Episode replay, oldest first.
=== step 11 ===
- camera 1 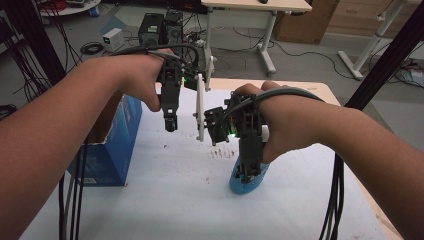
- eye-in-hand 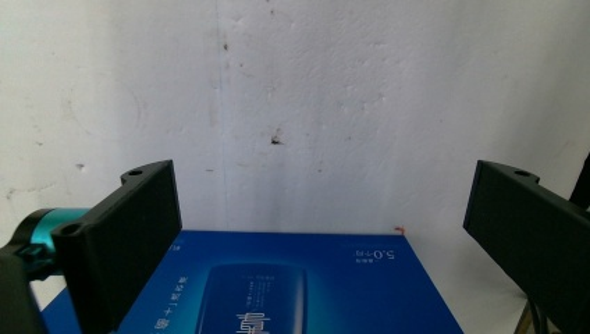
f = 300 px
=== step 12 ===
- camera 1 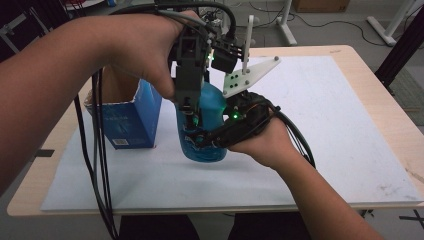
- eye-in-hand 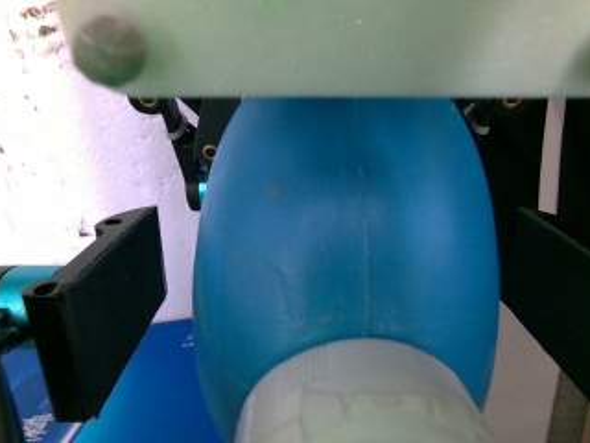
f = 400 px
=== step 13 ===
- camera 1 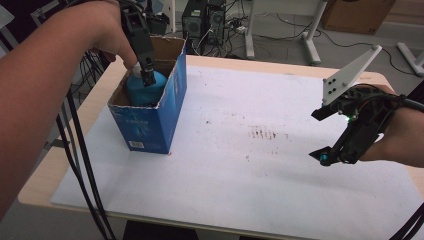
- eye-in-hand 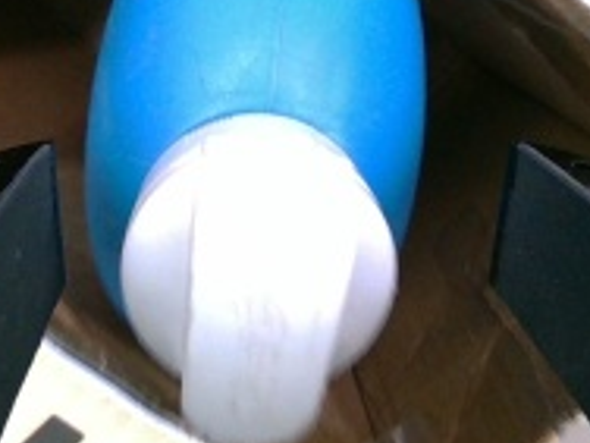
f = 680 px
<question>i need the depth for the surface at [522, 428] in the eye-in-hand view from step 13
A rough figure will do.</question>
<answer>15 cm.</answer>
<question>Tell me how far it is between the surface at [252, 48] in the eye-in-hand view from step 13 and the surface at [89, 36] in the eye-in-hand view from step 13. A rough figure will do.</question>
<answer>16 cm.</answer>
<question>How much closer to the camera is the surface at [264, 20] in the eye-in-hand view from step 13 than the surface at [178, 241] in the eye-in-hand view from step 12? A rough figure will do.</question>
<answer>17 cm.</answer>
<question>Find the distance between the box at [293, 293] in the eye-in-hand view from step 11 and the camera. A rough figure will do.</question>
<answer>19 cm.</answer>
